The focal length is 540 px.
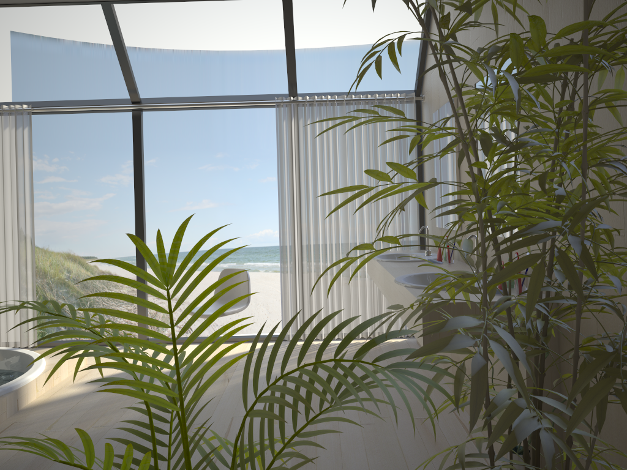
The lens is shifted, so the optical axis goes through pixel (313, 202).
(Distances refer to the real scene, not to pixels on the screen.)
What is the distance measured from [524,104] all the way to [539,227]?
0.40m

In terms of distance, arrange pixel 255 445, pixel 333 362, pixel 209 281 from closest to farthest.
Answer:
pixel 255 445 < pixel 333 362 < pixel 209 281

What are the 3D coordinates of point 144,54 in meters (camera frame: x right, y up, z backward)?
(-4.51, 3.97, -14.51)

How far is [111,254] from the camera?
1408 centimetres

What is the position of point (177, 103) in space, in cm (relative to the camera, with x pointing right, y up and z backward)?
(-119, 87, -472)

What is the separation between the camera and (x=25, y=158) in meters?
4.62

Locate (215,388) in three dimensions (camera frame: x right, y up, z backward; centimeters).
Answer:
(-63, -121, -351)

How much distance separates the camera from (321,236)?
4650 millimetres

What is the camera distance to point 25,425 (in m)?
2.99

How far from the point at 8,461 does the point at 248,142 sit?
12.8 meters

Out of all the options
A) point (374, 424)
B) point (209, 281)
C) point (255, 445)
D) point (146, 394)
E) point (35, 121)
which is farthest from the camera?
point (209, 281)

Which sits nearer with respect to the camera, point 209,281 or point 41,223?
point 41,223

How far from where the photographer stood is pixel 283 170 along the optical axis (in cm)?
460

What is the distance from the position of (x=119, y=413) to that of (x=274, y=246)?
11872 mm

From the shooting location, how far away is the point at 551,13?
2102 mm

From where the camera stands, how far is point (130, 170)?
1432 centimetres

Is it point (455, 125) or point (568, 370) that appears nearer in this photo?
point (568, 370)

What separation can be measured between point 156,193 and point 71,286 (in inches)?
124

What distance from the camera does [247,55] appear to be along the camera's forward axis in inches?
592

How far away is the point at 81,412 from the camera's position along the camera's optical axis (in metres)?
3.16

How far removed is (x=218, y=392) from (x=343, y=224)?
70.6 inches

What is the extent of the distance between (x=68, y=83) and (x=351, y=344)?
12.0 meters

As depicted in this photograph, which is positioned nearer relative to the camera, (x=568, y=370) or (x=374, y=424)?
(x=568, y=370)
